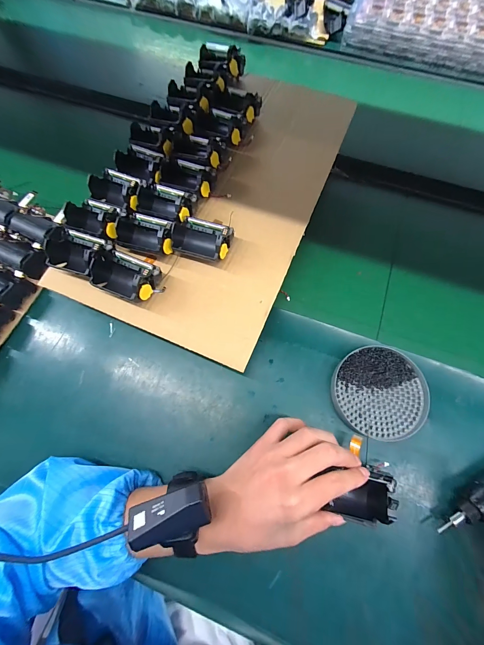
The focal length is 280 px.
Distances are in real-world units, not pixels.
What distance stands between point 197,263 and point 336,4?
2.558 ft

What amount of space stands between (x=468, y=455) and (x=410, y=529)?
0.378 ft

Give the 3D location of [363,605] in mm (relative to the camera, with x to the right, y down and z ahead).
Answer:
(128, 298, 296)

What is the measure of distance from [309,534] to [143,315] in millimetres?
294

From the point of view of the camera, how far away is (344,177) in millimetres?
499

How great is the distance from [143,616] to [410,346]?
19.95 inches

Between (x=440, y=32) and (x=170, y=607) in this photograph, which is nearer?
(x=170, y=607)

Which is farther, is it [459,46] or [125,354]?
[459,46]

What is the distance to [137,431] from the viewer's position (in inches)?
14.10

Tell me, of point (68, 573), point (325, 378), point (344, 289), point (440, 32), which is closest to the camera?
point (68, 573)

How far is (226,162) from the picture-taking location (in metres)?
0.436

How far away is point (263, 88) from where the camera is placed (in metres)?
0.507

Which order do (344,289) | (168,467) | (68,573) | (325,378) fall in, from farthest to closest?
(344,289) → (325,378) → (168,467) → (68,573)

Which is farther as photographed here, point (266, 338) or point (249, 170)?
point (249, 170)

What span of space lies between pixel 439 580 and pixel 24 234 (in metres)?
0.674

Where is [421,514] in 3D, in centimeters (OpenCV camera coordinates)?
(20.9, 22.4, 32.7)

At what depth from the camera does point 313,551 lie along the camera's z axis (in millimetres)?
312

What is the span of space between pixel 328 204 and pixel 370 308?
0.640 feet

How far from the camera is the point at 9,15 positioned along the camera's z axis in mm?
690

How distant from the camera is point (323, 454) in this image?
0.263 m

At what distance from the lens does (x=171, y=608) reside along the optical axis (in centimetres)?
37.6

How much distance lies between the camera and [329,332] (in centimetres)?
39.1

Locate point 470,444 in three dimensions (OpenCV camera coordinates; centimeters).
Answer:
(28.4, 15.1, 34.9)
